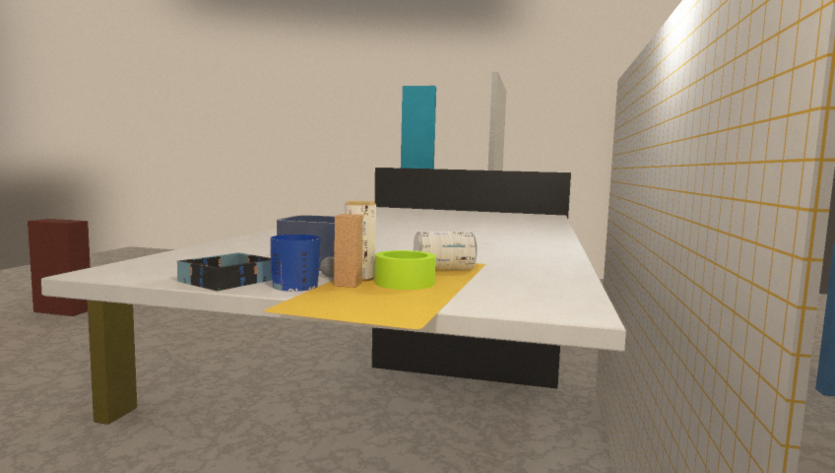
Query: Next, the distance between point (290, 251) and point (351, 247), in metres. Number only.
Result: 0.095
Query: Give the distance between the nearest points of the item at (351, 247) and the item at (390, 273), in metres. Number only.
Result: 0.021
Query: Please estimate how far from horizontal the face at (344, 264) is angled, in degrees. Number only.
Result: 90
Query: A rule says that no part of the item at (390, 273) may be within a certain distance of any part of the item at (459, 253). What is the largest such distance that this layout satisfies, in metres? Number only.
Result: 0.038
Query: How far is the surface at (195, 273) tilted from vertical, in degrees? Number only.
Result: 0
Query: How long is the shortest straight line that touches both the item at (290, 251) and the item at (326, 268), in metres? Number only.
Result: 0.018
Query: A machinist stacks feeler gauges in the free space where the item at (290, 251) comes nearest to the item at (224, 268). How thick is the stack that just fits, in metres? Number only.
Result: 0.026
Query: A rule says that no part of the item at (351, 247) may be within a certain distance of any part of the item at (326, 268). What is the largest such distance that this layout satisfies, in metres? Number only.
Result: 0.024
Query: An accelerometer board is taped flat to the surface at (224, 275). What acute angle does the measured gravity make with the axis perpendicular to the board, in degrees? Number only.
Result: 90
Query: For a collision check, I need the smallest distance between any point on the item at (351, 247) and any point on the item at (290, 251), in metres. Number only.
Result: 0.023
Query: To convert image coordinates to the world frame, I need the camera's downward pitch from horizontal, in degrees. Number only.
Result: 7
